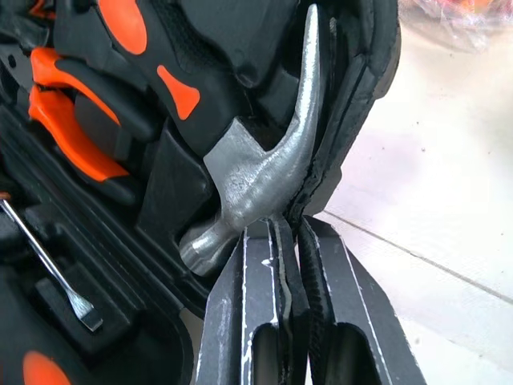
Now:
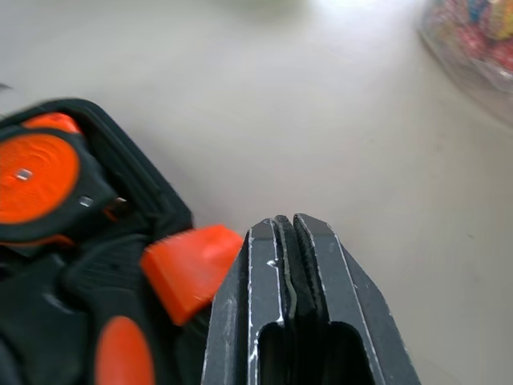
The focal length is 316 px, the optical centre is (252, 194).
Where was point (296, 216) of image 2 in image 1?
on the gripper
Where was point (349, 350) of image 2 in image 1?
on the gripper
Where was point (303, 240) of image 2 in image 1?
on the gripper
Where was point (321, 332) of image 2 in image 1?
on the gripper
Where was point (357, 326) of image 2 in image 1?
on the gripper
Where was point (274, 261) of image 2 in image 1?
on the gripper
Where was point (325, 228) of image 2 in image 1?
on the gripper
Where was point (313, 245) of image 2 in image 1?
on the gripper
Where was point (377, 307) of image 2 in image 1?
on the gripper
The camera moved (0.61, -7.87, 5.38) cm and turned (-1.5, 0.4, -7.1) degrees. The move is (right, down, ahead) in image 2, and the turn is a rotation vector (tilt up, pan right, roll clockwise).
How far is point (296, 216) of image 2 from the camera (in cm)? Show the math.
Match in image 1: it moves with the camera, so can't triangulate
Depth ~ 8.6 cm
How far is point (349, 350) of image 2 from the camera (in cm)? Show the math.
Match in image 1: it moves with the camera, so can't triangulate
Depth ~ 5.7 cm
